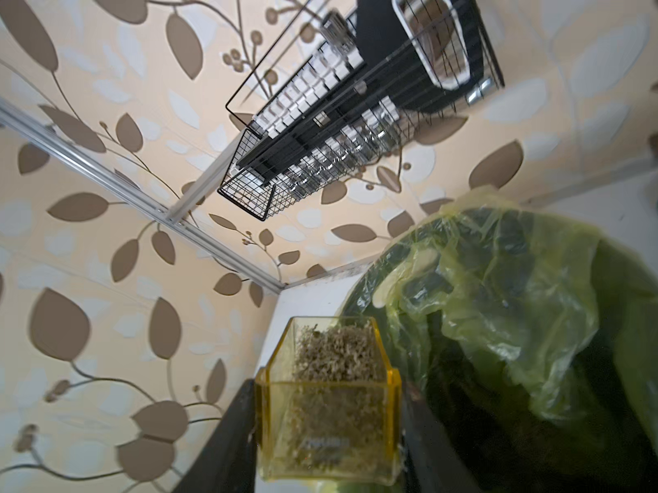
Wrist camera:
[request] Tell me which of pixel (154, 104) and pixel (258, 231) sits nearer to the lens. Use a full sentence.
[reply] The nearer to the camera, of pixel (154, 104) and pixel (258, 231), is pixel (154, 104).
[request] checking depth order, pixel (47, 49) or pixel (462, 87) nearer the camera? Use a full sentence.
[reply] Between pixel (47, 49) and pixel (462, 87), the one closer to the camera is pixel (462, 87).
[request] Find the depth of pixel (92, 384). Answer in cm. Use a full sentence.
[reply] The distance between the camera and pixel (92, 384) comes out to 62.4 centimetres.
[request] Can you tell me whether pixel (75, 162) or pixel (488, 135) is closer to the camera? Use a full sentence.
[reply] Comparing pixel (75, 162) with pixel (488, 135), the nearer to the camera is pixel (488, 135).
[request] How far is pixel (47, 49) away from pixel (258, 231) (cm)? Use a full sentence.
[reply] A straight line from pixel (47, 49) to pixel (258, 231) would be 51.8 centimetres long.
